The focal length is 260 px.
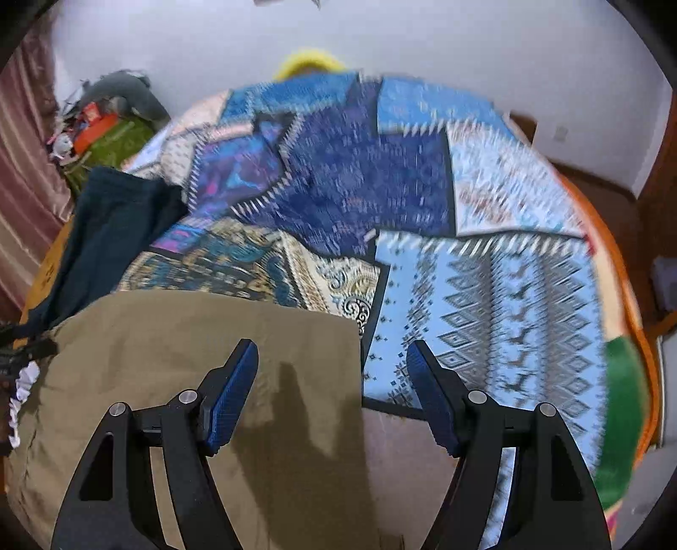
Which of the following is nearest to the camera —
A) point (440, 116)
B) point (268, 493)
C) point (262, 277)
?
point (268, 493)

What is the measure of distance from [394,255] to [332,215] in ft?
0.26

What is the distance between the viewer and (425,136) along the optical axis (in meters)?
0.25

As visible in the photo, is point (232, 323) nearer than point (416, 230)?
Yes

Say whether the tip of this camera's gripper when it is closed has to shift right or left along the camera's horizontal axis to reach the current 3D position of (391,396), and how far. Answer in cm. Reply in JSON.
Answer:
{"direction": "right", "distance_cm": 3.8}

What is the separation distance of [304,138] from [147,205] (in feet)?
0.72

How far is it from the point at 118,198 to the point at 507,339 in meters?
0.45

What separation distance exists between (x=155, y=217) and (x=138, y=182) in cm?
7.7

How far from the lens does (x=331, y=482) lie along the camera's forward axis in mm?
116

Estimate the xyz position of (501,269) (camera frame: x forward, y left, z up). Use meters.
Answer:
(0.163, -0.125, 0.008)

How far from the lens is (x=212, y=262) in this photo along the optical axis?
7.18 inches

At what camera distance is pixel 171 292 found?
161mm

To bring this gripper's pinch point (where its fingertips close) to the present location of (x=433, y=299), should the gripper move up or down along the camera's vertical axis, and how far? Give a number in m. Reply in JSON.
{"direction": "up", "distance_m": 0.023}

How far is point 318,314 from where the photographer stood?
180 millimetres

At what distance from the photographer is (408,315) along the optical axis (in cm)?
17.9

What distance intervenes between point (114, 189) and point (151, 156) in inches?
8.34

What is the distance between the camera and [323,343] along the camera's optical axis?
0.553 ft

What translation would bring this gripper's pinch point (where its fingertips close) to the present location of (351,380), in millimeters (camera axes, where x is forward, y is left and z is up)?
(30, -12, -28)

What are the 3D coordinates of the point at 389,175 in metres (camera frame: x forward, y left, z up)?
(0.252, -0.060, 0.109)

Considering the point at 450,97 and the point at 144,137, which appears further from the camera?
the point at 144,137

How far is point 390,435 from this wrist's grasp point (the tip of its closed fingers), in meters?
0.07

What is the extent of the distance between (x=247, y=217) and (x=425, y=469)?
0.23 m

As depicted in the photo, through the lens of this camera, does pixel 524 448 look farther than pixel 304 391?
No

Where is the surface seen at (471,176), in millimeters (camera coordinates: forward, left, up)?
(207, -132, 97)

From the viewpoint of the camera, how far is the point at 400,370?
0.528 feet

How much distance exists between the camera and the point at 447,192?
0.22 meters

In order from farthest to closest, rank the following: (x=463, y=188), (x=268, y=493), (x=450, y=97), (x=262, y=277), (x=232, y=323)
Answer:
1. (x=450, y=97)
2. (x=463, y=188)
3. (x=262, y=277)
4. (x=232, y=323)
5. (x=268, y=493)
